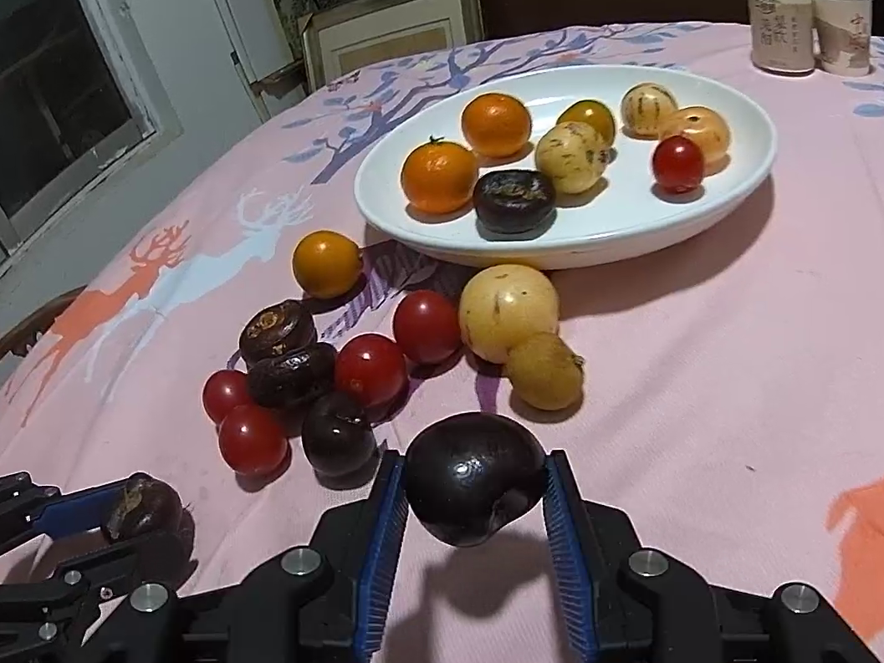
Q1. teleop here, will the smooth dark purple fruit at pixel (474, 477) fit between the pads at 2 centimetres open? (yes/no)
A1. no

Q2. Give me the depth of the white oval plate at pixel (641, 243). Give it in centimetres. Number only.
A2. 20

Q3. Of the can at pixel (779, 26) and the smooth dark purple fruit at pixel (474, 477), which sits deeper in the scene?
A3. can

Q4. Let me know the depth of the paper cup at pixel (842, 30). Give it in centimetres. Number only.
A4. 33

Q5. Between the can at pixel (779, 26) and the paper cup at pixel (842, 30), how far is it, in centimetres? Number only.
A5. 7

